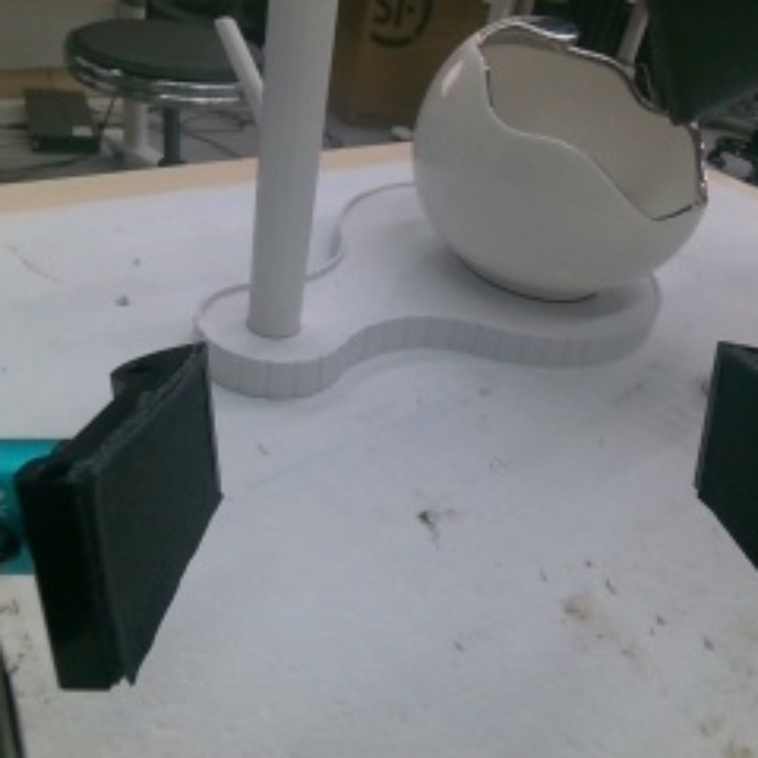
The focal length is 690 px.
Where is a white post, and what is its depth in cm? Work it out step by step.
Pixel: (292, 156)
Edges: (259, 164), (318, 170)
Size in the image = sqrt((318 - 259)^2 + (170 - 164)^2) = 59 px
Physical size: about 1.9 cm
Depth = focal length * physical size / size in the image = 690 * 1.9 / 59 = 22.2 cm
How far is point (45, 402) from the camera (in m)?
0.224
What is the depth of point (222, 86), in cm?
102.3
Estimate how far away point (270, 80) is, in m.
0.208
